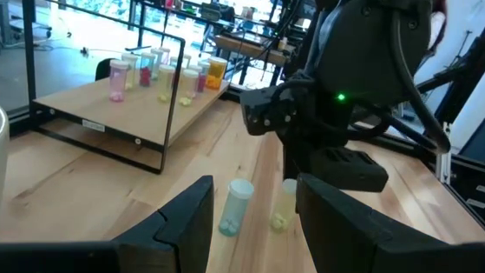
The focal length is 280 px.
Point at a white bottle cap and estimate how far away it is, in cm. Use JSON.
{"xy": [119, 64], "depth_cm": 47.7}
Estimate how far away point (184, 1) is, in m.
3.293
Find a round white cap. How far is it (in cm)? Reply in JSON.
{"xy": [240, 187], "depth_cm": 30.2}
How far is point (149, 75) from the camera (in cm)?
53.8
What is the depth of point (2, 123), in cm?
15.7
